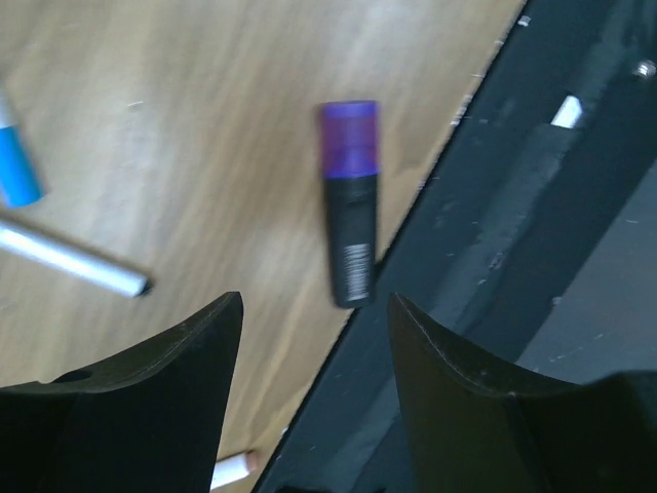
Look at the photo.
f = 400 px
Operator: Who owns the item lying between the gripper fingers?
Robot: Can't tell from the photo.
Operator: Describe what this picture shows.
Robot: Two dark gripper fingers reach over a wood-grain surface with a few pen-like objects on it, next to a long dark strip running diagonally along its edge.
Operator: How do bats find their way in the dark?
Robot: Many bats make high-pitched calls and listen for the echoes.
Operator: Give me the depth of the dark rail located at (493, 236).
Robot: 23.2 cm
Operator: What's the minimum gripper opening that fits around the purple-capped highlighter located at (349, 216)?
Robot: 2.5 cm
